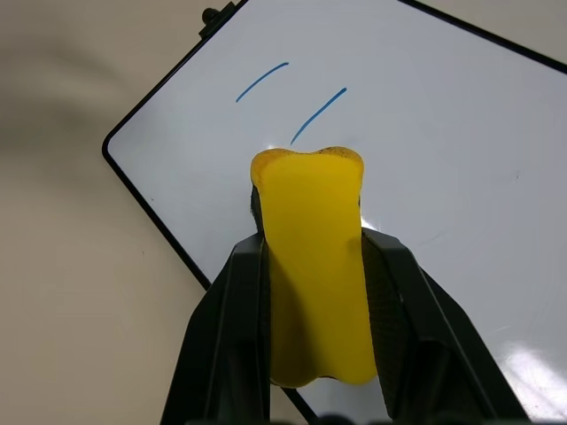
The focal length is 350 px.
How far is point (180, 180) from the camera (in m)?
0.20
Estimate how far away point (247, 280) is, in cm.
7.3
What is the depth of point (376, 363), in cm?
8.7
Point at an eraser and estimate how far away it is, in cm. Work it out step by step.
Position in the image: (314, 265)
Endpoints: (306, 153), (320, 377)
Size in pixels = √((320 - 306)² + (377 - 153)²) = 224 px
Physical size ≈ 6.1 cm
Depth = focal length · physical size / size in pixels = 350 · 6.1 / 224 = 9.5 cm
